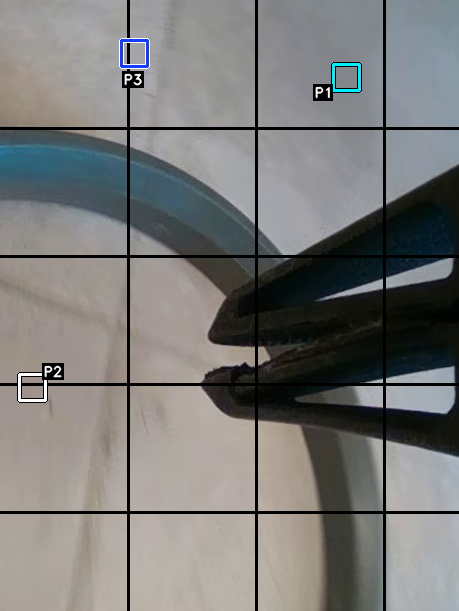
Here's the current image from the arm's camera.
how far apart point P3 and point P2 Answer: 4.8 inches
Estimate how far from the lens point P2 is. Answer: 8.0 inches
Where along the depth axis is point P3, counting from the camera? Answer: 10.1 inches
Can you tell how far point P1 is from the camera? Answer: 14.3 inches
